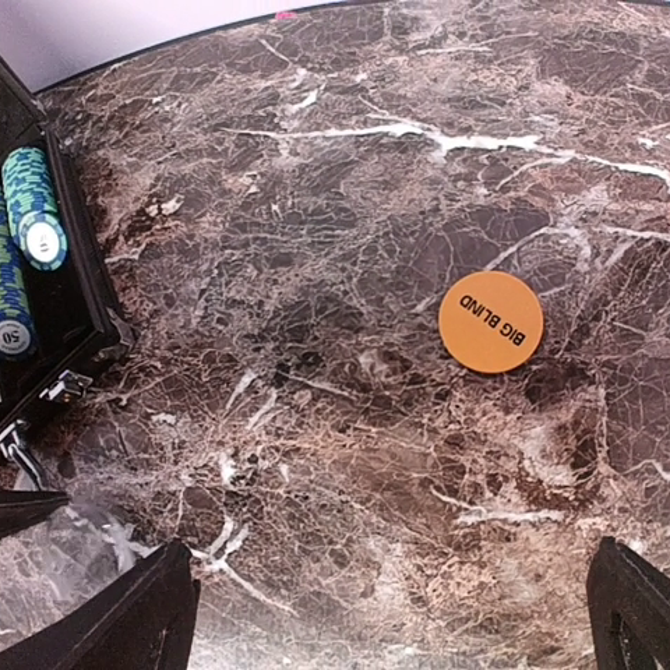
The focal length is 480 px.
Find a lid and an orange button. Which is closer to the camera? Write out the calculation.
Lid: at (4, 101), depth ~ 25.1 cm
Orange button: at (492, 313), depth ~ 21.9 cm
Comparison: 21.9 < 25.1
Answer: orange button
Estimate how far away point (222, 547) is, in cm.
21.1
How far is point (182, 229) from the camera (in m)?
0.26
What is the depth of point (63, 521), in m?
0.23
